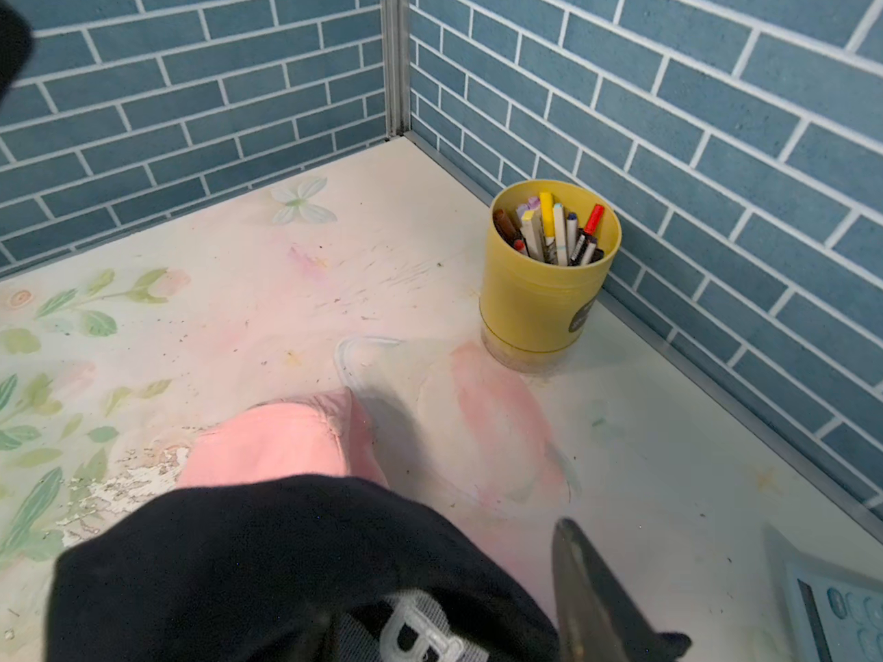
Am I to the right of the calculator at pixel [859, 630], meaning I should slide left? No.
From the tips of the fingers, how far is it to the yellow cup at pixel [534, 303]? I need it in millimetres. 327 mm.
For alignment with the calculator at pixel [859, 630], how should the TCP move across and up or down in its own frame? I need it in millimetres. 310 mm right; 280 mm down.
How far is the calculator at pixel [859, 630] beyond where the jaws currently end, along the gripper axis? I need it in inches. 5.3 in.
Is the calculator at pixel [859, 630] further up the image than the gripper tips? No.
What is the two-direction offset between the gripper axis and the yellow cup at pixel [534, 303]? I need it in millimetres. 86 mm right; 114 mm down.
